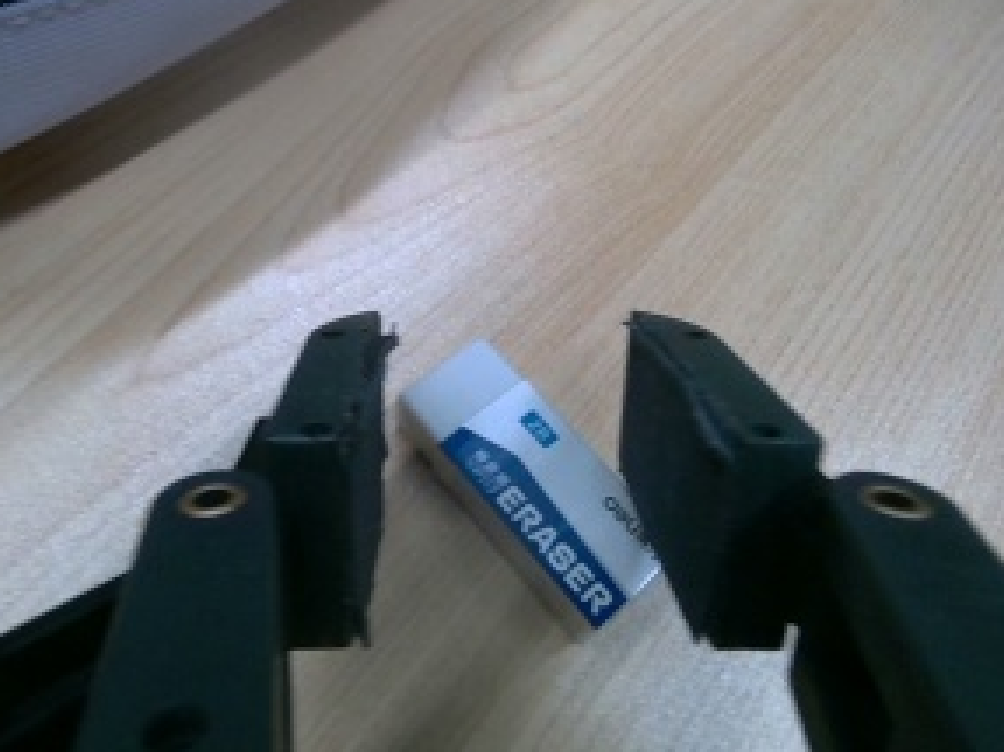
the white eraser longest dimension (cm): 4.2
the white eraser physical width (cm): 1.8
